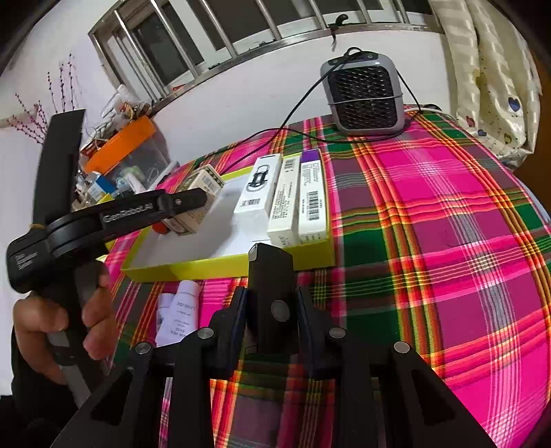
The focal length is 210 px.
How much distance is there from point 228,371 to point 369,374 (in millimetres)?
49

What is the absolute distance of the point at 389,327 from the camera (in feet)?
0.392

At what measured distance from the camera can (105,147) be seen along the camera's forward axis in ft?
1.468

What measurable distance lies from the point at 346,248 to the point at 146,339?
0.234 metres

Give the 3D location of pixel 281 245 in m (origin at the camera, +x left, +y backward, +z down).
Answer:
(-0.006, -0.183, 0.008)

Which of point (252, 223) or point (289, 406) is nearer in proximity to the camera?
point (289, 406)

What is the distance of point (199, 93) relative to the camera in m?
0.541

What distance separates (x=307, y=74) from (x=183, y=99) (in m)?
0.403

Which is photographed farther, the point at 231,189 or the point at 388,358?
the point at 231,189

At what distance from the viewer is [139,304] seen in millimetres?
235

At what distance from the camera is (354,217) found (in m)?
0.194

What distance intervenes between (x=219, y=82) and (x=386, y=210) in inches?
24.59

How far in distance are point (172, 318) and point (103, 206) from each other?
0.118 meters

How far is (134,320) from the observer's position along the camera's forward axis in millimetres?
218

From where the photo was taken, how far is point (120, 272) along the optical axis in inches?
12.39

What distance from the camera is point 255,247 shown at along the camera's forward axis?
0.130 metres

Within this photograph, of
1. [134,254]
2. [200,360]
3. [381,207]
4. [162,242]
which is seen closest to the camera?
[200,360]

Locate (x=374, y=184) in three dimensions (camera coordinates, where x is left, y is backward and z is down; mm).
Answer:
(-112, -214, -59)

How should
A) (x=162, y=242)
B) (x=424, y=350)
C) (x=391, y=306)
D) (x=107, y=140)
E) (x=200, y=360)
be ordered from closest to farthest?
(x=200, y=360) < (x=424, y=350) < (x=391, y=306) < (x=162, y=242) < (x=107, y=140)

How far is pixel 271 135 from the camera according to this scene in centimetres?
43.5

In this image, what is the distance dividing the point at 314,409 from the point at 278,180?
8.29 inches

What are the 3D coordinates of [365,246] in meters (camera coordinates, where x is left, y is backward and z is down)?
(-0.078, -0.169, 0.009)
